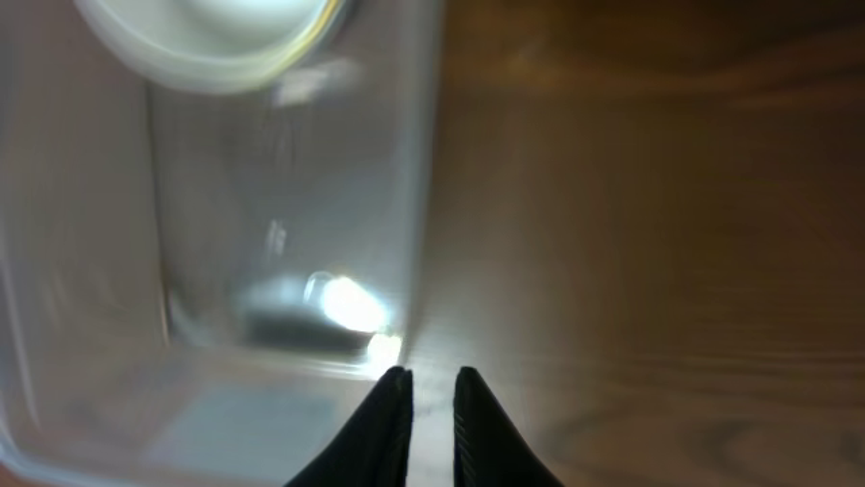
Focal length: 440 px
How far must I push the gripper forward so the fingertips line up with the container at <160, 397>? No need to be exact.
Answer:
About 0.16 m
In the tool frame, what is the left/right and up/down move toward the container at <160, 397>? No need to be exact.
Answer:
0.19 m left; 0.15 m down
